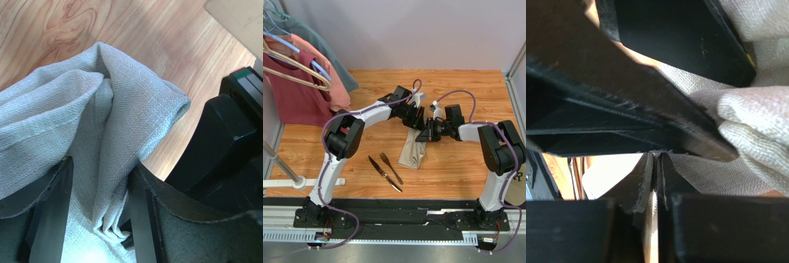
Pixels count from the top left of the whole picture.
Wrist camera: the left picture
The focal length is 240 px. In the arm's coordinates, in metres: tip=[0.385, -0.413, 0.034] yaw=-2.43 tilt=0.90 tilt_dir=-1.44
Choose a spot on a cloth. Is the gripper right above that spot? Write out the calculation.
Cloth: at (28, 126)
Going straight down, the gripper lands at: (99, 164)
Error right in the image ≈ -0.045 m
Error up in the image ≈ 0.027 m
Image right, in the arm's axes = (cos(yaw), sin(yaw)) = (cos(-2.43), sin(-2.43)) = (-0.757, -0.653)
Image up, in the arm's axes = (-sin(yaw), cos(yaw)) = (0.653, -0.757)
Move = error right × image right + error up × image up = -0.045 × (-0.757, -0.653) + 0.027 × (0.653, -0.757) = (0.052, 0.009) m
Goal = tip + move = (0.385, -0.413) + (0.052, 0.009) = (0.437, -0.404) m
Distance to move = √(0.052² + 0.009²) = 0.053 m
Lined up (within 0.02 m)? 0.053 ≥ 0.02, so no
